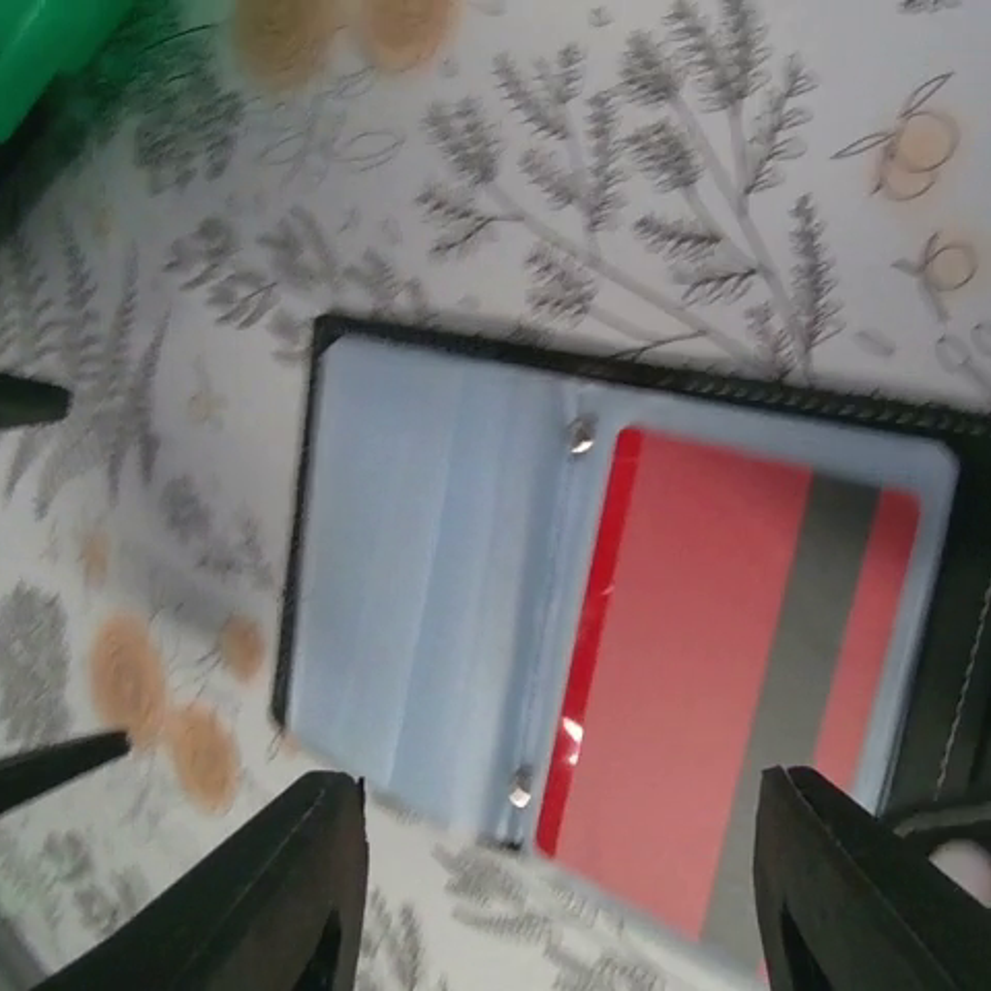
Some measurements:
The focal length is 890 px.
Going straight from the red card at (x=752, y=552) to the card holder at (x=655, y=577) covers 1.9 centimeters.
